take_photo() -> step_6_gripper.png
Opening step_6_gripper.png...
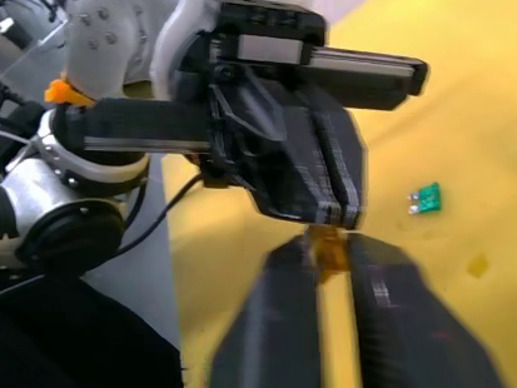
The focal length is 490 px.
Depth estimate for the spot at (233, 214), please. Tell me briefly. 397 millimeters, roughly.
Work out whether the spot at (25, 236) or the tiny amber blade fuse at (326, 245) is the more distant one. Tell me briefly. I think the spot at (25, 236).
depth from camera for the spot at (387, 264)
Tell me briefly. Maybe 81 millimeters.
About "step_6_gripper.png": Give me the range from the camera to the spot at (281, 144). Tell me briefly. Roughly 111 millimeters.
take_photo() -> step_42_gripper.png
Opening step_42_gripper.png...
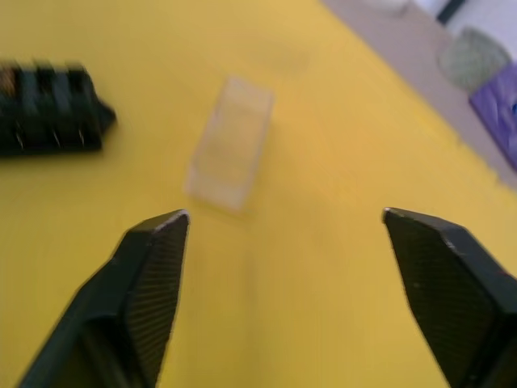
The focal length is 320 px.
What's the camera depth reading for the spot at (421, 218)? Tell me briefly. 83 millimeters or so.
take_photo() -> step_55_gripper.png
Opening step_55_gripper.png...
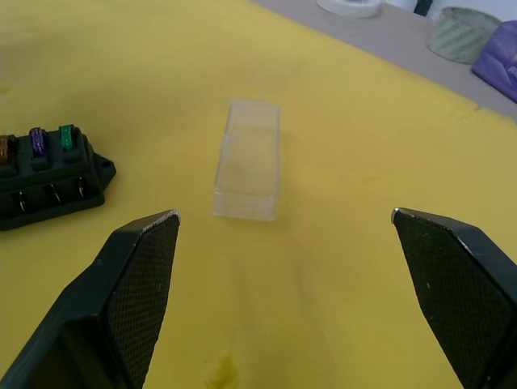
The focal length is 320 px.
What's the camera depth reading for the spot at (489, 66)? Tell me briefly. It's about 377 millimeters away.
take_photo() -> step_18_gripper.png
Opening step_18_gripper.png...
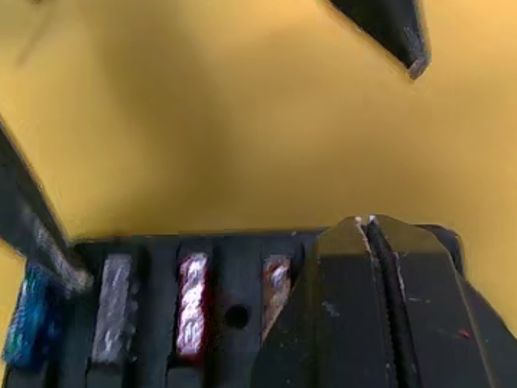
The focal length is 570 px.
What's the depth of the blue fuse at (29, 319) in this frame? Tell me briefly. Somewhere near 121 millimeters.
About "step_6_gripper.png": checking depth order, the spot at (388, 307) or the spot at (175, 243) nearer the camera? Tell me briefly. The spot at (388, 307) is closer to the camera.
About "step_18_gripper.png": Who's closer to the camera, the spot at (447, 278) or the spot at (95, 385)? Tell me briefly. The spot at (447, 278) is nearer.
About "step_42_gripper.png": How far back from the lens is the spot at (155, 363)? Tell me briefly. Estimated at 69 millimeters.
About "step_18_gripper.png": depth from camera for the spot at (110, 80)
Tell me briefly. The spot at (110, 80) sits about 183 millimeters away.
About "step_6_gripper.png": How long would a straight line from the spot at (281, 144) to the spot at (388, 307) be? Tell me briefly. It's about 51 millimeters.
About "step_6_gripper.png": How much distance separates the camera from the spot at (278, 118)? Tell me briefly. About 123 millimeters from the camera.
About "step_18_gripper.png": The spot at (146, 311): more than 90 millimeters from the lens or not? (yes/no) yes
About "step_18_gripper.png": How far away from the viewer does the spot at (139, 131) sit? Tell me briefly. The spot at (139, 131) sits about 173 millimeters away.
